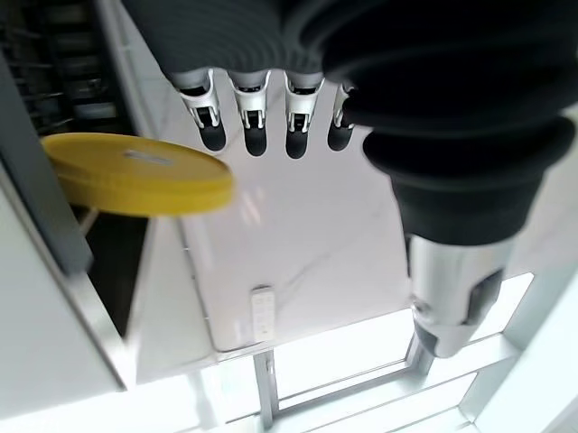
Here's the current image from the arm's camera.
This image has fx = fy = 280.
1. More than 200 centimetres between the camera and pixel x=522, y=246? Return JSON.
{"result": false}
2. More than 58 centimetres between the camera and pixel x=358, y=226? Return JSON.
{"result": true}
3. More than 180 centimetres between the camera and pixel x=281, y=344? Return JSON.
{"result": false}
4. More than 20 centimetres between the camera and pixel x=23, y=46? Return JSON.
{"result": true}
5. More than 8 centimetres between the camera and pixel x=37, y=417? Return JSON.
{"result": true}
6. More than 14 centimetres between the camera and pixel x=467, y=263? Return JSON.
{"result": false}
